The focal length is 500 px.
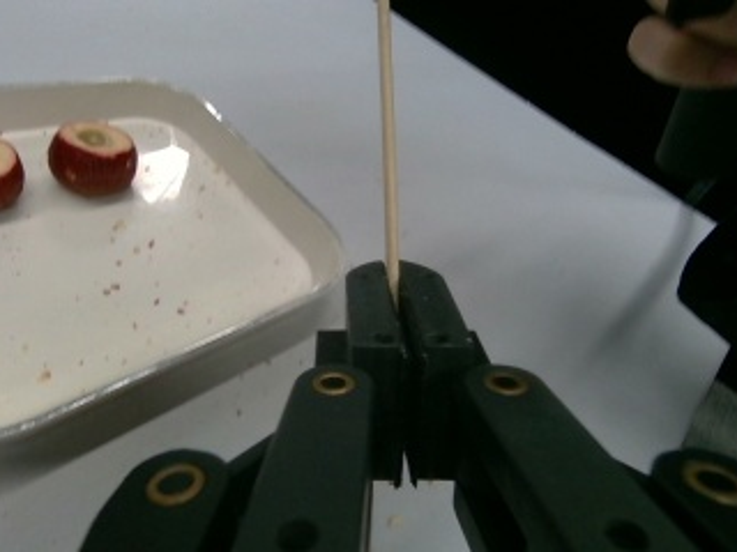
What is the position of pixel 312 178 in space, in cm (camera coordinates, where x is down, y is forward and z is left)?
(-5.1, 26.0, 3.0)

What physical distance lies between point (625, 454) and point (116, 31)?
35.1cm

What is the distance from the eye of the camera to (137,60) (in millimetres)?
280

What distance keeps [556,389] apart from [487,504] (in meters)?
0.155

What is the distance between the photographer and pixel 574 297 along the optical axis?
0.263m

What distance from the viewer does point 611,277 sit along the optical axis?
290 mm

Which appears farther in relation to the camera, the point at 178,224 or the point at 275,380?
the point at 178,224

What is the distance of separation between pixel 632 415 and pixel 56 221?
0.794 feet

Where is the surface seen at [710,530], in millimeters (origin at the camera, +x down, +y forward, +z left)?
(25, 52, -34)

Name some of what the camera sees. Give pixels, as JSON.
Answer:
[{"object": "thin wooden skewer", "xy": [385, 139]}]

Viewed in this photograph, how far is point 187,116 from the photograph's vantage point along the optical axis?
0.240 metres

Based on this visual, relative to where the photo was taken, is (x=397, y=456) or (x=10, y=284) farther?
(x=10, y=284)

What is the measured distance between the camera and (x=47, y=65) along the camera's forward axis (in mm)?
247

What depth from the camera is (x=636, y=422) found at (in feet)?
0.703

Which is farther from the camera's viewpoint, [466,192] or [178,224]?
[466,192]

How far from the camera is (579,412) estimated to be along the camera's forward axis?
206mm

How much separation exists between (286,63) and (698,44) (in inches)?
10.53

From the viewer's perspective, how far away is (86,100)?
218 mm
